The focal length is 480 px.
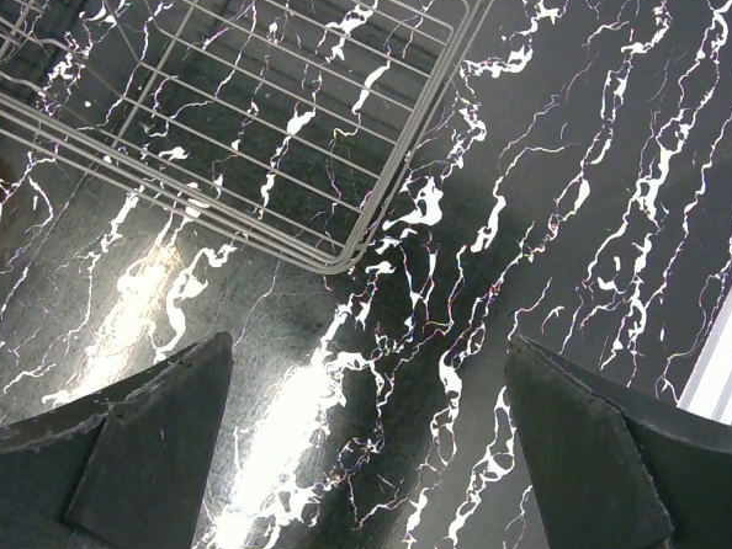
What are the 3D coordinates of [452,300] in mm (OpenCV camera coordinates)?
(70, 21, 388)

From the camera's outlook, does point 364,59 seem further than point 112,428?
Yes

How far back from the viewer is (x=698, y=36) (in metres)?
0.417

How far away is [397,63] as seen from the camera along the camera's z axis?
0.402 meters

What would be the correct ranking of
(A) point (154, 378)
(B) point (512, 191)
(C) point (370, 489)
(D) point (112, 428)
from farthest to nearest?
(B) point (512, 191)
(C) point (370, 489)
(A) point (154, 378)
(D) point (112, 428)

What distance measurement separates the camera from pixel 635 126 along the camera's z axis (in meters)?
0.407

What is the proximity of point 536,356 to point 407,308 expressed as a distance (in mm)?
266

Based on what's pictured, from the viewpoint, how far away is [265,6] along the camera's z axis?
40.2 centimetres

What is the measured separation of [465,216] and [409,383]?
0.142m

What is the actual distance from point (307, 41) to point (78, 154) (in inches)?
8.13

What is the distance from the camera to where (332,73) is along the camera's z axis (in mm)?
399

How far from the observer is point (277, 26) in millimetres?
401

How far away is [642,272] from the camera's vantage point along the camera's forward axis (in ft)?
1.300

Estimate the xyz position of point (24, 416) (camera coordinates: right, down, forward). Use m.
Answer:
(-0.263, 0.109, 0.367)

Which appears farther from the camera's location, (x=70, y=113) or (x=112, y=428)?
(x=70, y=113)

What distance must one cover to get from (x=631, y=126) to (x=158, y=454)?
0.440 metres

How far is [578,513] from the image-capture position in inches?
3.73

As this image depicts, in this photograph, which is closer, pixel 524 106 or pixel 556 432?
pixel 556 432

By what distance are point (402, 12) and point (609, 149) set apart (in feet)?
0.686

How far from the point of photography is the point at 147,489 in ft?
0.312

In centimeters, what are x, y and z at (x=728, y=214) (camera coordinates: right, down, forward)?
(30.8, -5.1, 40.4)

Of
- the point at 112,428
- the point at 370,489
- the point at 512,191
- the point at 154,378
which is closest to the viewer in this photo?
the point at 112,428

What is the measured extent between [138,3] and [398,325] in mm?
340
